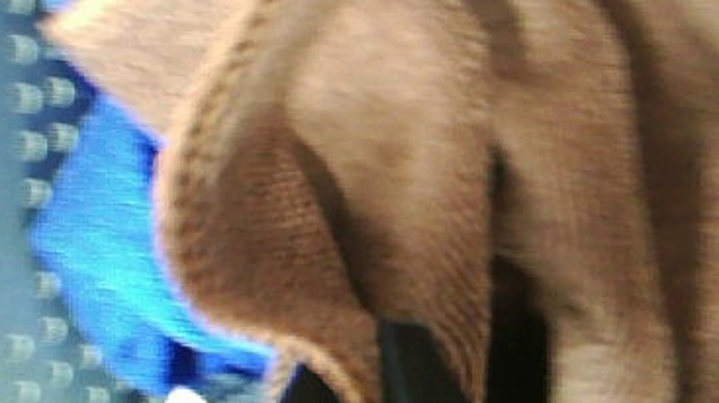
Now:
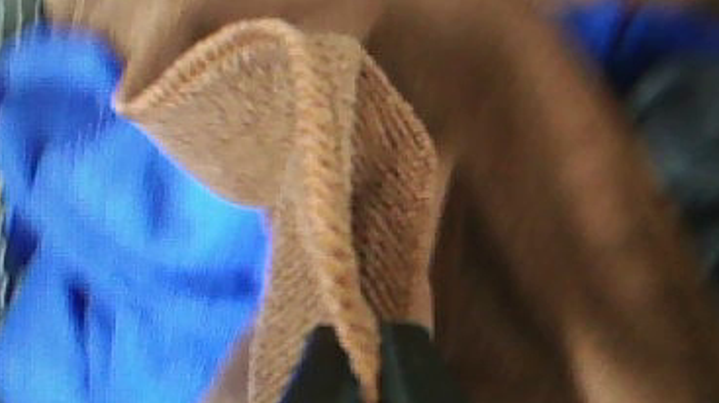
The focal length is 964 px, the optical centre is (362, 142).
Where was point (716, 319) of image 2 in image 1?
out of view
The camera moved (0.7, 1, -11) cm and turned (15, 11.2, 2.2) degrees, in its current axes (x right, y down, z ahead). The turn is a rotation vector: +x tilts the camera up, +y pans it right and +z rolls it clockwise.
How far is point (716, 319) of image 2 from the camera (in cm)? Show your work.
In image 1: out of view, so can't triangulate
Depth: about 24.4 cm
